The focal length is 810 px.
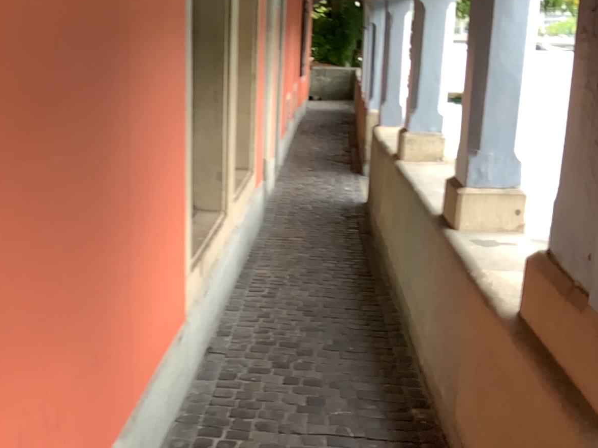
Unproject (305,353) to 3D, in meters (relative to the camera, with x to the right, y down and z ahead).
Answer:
(0.03, 0.64, 3.99)

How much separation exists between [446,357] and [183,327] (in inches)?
43.0

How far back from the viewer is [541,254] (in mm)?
2329

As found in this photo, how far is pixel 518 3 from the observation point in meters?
3.25

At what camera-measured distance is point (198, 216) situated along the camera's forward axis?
427 centimetres

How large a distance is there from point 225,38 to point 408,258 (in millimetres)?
1701

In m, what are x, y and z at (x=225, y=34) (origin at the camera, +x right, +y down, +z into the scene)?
(-0.44, -1.12, 4.81)

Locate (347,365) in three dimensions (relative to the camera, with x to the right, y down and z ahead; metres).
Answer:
(0.23, 0.68, 3.87)

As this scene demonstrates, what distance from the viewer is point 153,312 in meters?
2.79

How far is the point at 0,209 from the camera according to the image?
4.68ft

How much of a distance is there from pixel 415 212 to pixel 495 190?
1050mm

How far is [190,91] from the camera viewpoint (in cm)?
392

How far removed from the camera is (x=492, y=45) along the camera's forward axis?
3306mm

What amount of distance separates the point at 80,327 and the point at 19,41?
0.74 metres

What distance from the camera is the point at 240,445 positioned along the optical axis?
2.99 m

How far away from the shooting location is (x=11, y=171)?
1470 mm
